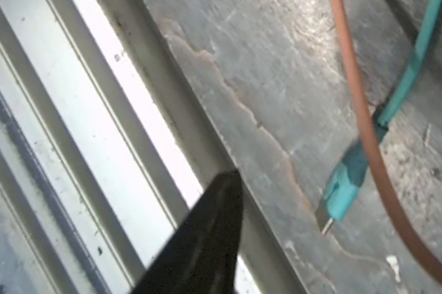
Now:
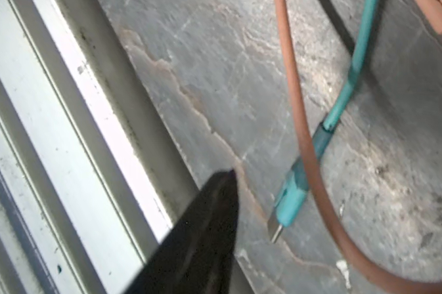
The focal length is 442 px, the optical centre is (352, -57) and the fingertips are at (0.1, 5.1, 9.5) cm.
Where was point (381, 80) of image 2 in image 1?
[440, 82]
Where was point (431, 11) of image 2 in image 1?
out of view
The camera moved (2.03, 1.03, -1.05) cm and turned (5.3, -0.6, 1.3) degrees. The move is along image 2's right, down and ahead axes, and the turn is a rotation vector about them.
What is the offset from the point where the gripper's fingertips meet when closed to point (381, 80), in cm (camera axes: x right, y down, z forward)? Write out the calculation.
Same point in image 1: (440, 82)
Lens distortion: small
Corrected for the turn = (440, 82) rotated by (-5.3, 0.6, -1.3) degrees = (452, 127)
Parallax in x = 452 - 381 = 71 px
Pixels from centre = 452 - 352 = 100 px
Depth = (focal length · move right - pixels from centre · move ahead) / parallax = (442 · 2.03 - 100 · (-1.05)) / 71 = (897.26 - (-105)) / 71 = 1002.26 / 71 = 14.1 cm
Right of the camera ≈ 0.9 cm
Down from the camera ≈ 4.1 cm
From the fingertips = (right, down, depth) - fingertips = (0.9, 4.1, 14.1) - (0.1, 5.1, 9.5) = (0.8, -1.0, 4.6) cm
Between the fingers? no
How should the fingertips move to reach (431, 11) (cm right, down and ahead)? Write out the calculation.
Same point in image 1: out of view, so can't triangulate
Depth ≈ 12.8 cm
Right of the camera ≈ 2.3 cm
Down from the camera ≈ 1.8 cm
From the fingertips = (right, down, depth) - fingertips = (2.3, 1.8, 12.8) - (0.1, 5.1, 9.5) = (2.2, -3.3, 3.3) cm
Between the fingers? no
